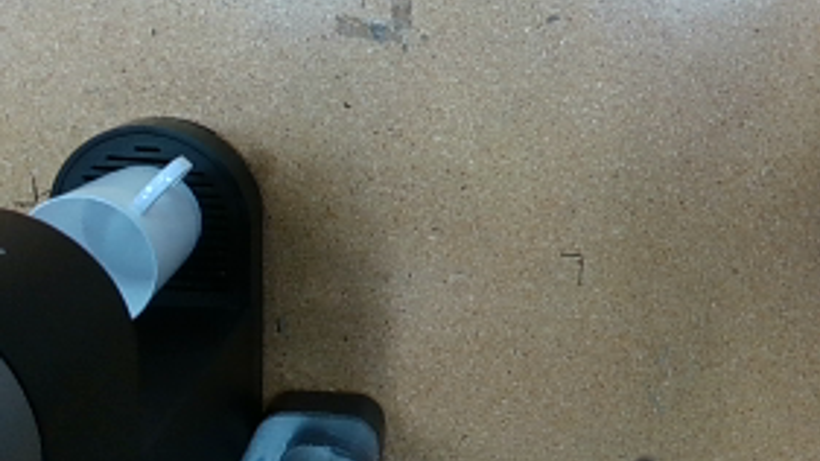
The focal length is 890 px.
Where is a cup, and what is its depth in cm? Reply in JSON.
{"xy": [135, 217], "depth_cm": 45.0}
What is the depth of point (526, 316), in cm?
56.6
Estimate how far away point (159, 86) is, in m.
0.538
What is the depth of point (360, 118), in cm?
54.0
